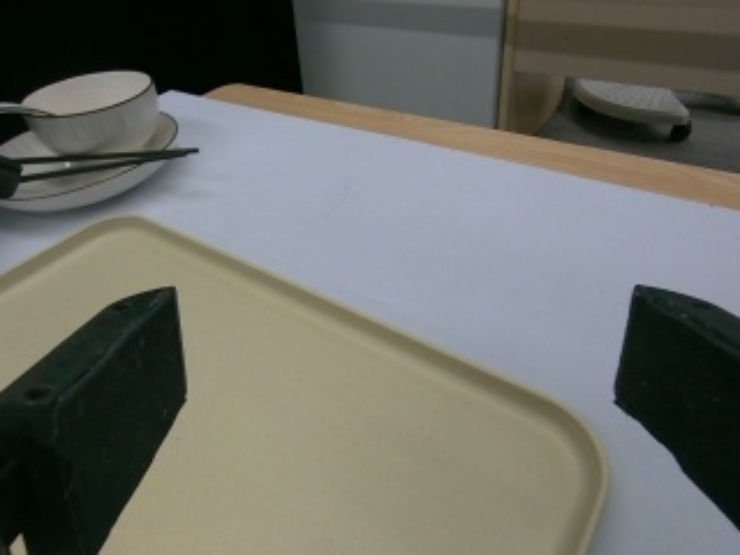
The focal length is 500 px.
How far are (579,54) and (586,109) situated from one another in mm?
627

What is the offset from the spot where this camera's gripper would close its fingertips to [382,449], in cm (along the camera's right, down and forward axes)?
(0.0, 7.1, 11.3)

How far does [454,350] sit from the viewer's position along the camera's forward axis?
0.270 meters

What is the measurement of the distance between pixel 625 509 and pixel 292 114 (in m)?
0.493

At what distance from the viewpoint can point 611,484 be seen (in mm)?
208

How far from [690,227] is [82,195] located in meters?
0.444

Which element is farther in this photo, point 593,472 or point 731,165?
point 731,165

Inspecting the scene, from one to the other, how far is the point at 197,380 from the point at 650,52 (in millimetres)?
1297

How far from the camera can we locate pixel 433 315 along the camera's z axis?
291 millimetres

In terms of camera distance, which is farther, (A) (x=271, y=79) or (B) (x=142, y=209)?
(A) (x=271, y=79)

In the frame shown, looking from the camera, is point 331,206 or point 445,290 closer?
point 445,290

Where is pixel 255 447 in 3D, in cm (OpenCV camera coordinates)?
(-5.3, 7.9, 23.1)

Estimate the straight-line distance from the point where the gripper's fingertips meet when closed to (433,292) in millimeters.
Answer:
196

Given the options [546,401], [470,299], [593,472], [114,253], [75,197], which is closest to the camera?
[593,472]

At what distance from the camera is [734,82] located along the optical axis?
3.676 ft

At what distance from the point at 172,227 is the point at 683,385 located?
1.131 ft

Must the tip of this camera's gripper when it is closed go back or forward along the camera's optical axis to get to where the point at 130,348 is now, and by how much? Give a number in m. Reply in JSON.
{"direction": "back", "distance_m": 0.039}

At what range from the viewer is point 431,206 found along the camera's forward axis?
37.8 cm

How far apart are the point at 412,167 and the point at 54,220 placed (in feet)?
0.998

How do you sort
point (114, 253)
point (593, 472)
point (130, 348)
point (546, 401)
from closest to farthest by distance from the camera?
point (130, 348) < point (593, 472) < point (546, 401) < point (114, 253)

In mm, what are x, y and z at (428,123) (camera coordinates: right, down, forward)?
(60, -158, 517)

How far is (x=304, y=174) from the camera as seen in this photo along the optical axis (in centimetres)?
43.5

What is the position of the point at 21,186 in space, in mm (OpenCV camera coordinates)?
(-314, -83, 442)

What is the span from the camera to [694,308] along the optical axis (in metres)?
0.084

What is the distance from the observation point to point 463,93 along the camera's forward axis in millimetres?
1472

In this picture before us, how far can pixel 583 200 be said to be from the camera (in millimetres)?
369

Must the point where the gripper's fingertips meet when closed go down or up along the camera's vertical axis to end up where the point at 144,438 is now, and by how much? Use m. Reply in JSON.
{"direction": "down", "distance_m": 0.019}
